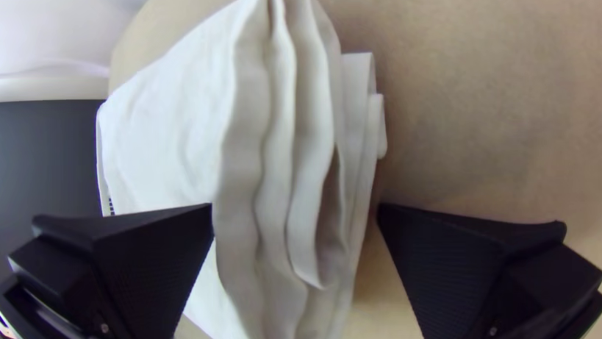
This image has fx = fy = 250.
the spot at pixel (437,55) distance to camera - 3.4 in
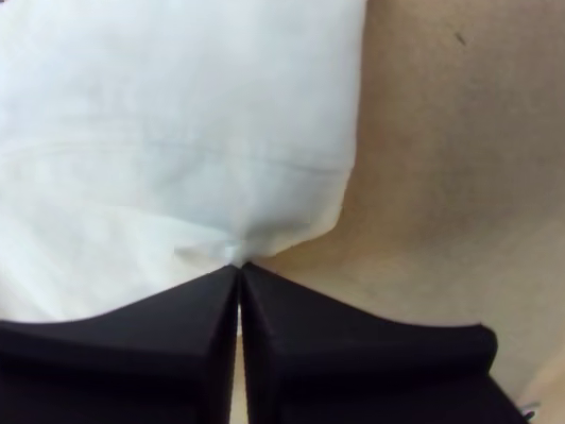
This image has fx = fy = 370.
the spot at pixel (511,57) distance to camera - 3.2 in
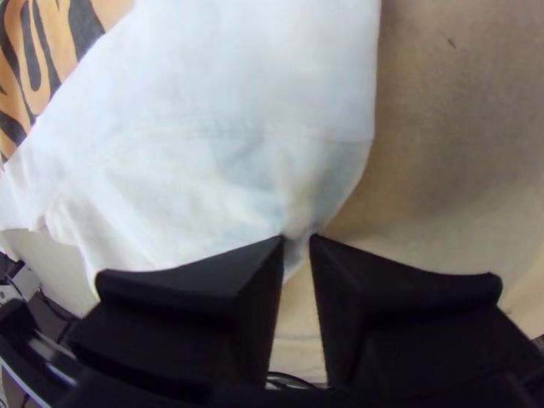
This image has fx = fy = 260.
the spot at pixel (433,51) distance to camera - 2.4 in
